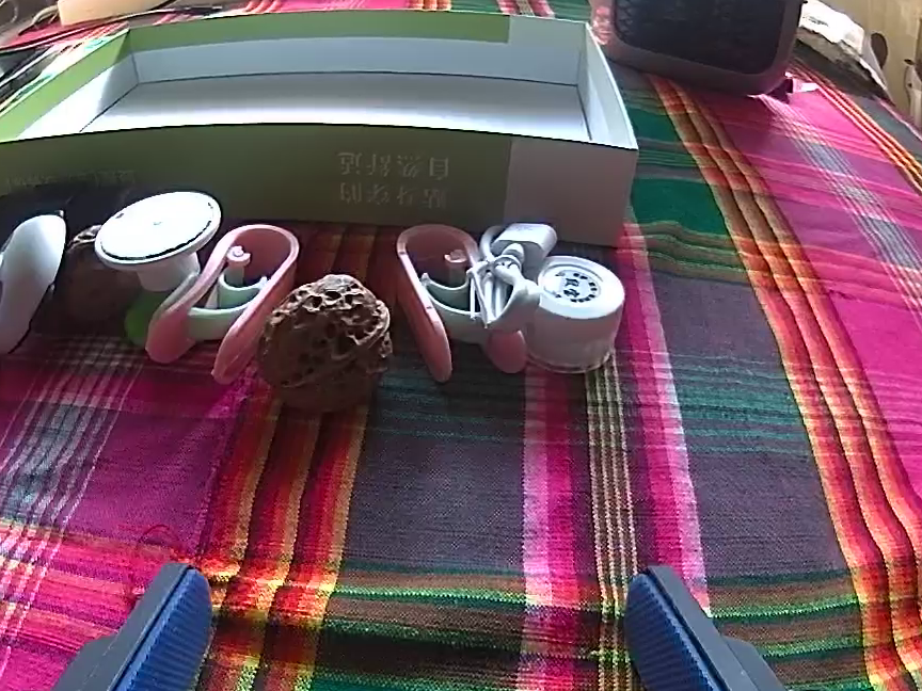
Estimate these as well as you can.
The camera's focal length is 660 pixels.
Q1. Would the walnut near (x=324, y=350) make it through a 3 inches-wide passage? True or false?
A1. True.

Q2. When you look at this picture and think about how far things are from the camera, which would you say is nearer, the walnut near (x=324, y=350) or the box near (x=491, y=143)? Answer in a sentence.
A2. The walnut is in front.

Q3. At what distance from the camera does the small white cap near (x=574, y=331) appear? Tell me briefly.
A3. Maybe 6.0 inches.

